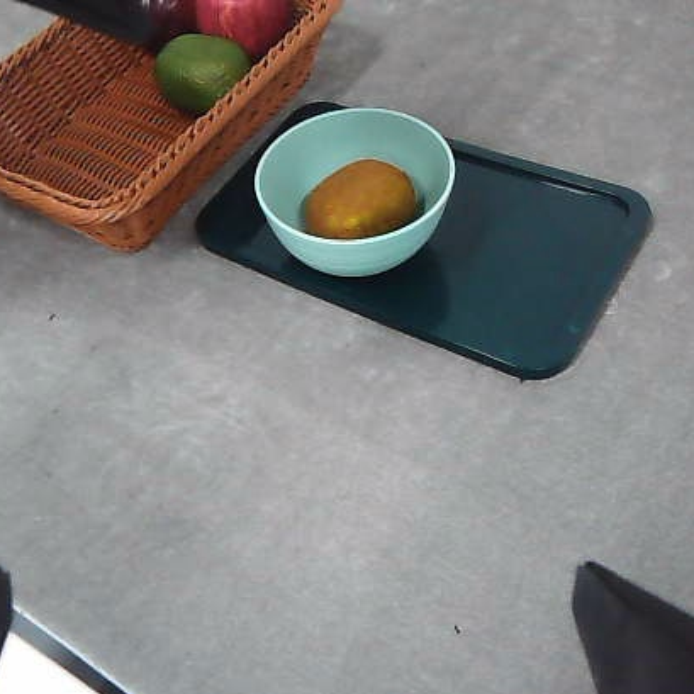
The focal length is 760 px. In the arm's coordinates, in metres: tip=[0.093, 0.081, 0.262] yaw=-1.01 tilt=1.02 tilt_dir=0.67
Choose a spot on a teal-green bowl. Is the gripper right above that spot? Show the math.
Teal-green bowl: pixel (287, 177)
Going straight down, the gripper lands: below the picture
Error right in the picture ≈ -0.036 m
Error up in the picture ≈ 0.362 m
Picture right, in the arm's axes = (cos(yaw), sin(yaw)) = (cos(-1.01), sin(-1.01)) = (0.532, -0.847)
Picture up, in the arm's axes = (-sin(yaw), cos(yaw)) = (0.847, 0.532)
Move = error right × picture right + error up × picture up = -0.036 × (0.532, -0.847) + 0.362 × (0.847, 0.532) = (0.287, 0.223) m
Target = tip + move = (0.093, 0.081) + (0.287, 0.223) = (0.380, 0.304) m
Distance to move = √(0.287² + 0.223²) = 0.363 m
Lined up (within 0.02 m)? 0.363 ≥ 0.02, so no
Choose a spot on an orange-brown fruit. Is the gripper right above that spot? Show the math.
Orange-brown fruit: pixel (360, 199)
Going straight down, the gripper lands: below the picture
Error right in the picture ≈ 0.009 m
Error up in the picture ≈ 0.327 m
Picture right, in the arm's axes = (cos(yaw), sin(yaw)) = (cos(-1.01), sin(-1.01)) = (0.532, -0.847)
Picture up, in the arm's axes = (-sin(yaw), cos(yaw)) = (0.847, 0.532)
Move = error right × picture right + error up × picture up = 0.009 × (0.532, -0.847) + 0.327 × (0.847, 0.532) = (0.282, 0.166) m
Target = tip + move = (0.093, 0.081) + (0.282, 0.166) = (0.375, 0.247) m
Distance to move = √(0.282² + 0.166²) = 0.327 m
Lined up (within 0.02 m)? 0.327 ≥ 0.02, so no
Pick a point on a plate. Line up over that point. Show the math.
Plate: pixel (533, 255)
Going straight down, the gripper lands: below the picture
Error right in the picture ≈ 0.112 m
Error up in the picture ≈ 0.312 m
Picture right, in the arm's axes = (cos(yaw), sin(yaw)) = (cos(-1.01), sin(-1.01)) = (0.532, -0.847)
Picture up, in the arm's axes = (-sin(yaw), cos(yaw)) = (0.847, 0.532)
Move = error right × picture right + error up × picture up = 0.112 × (0.532, -0.847) + 0.312 × (0.847, 0.532) = (0.324, 0.071) m
Target = tip + move = (0.093, 0.081) + (0.324, 0.071) = (0.417, 0.152) m
Distance to move = √(0.324² + 0.071²) = 0.332 m
Lined up to begin with (within 0.02 m)? 0.332 ≥ 0.02, so no
